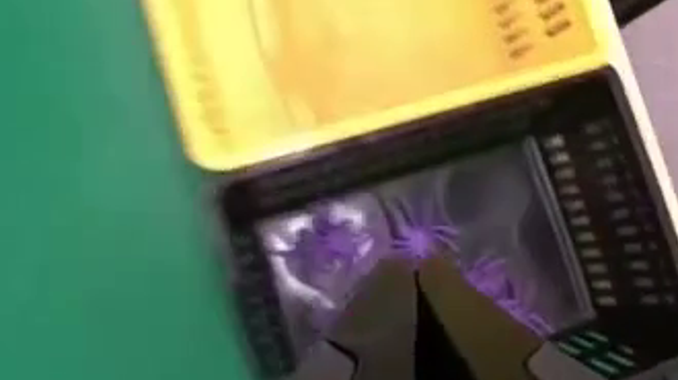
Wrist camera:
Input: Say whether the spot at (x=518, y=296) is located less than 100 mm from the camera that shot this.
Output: no
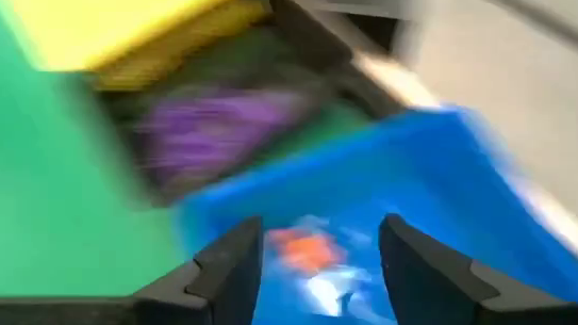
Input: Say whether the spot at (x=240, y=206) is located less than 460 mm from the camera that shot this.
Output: yes
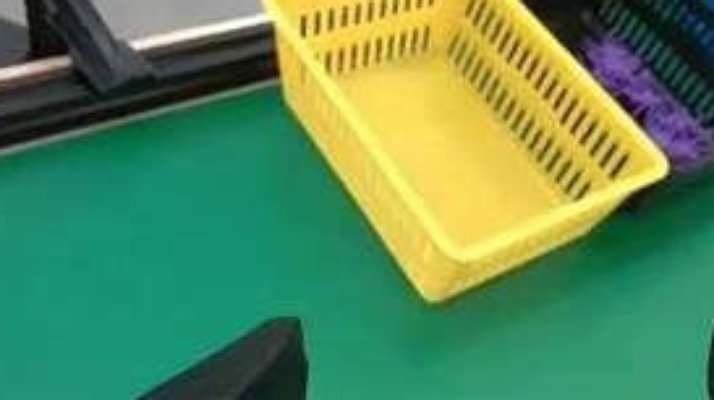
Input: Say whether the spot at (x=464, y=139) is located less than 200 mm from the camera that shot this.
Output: no
